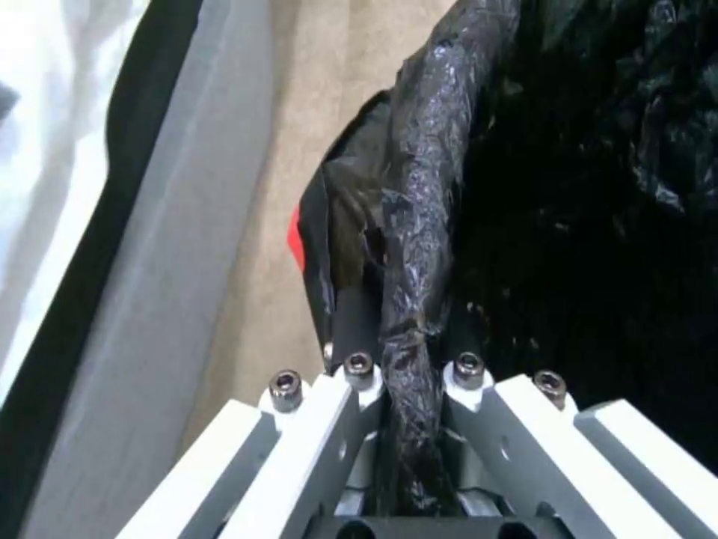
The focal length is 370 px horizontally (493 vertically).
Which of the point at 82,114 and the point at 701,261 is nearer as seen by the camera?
the point at 701,261

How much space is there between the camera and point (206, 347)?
507mm

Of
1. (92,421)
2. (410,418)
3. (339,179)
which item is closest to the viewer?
(410,418)

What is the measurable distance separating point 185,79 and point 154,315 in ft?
0.717

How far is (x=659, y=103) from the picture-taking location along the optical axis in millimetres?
173

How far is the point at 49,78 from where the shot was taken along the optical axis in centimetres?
21.5

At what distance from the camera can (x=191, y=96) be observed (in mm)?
444

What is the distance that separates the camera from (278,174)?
0.630m

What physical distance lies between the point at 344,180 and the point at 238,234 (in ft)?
1.552

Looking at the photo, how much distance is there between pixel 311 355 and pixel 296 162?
0.889 feet

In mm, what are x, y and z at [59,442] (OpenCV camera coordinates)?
(-248, 104, 298)

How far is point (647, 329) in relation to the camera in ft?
0.690

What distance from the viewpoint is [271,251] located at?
57.1 centimetres

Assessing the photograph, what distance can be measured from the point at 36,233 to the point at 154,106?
0.689 ft

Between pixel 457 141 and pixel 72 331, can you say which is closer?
pixel 457 141

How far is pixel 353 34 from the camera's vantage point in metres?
0.742

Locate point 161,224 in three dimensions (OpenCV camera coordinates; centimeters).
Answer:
(-21.4, -4.0, 39.1)

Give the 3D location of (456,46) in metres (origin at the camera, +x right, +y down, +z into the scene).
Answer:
(0.034, -0.061, 0.129)

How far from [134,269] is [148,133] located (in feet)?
0.360

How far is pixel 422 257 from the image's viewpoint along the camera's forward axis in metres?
0.101

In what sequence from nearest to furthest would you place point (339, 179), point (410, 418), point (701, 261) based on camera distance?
1. point (410, 418)
2. point (339, 179)
3. point (701, 261)

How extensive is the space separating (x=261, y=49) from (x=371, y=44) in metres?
0.223

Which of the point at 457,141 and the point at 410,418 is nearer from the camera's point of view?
the point at 410,418
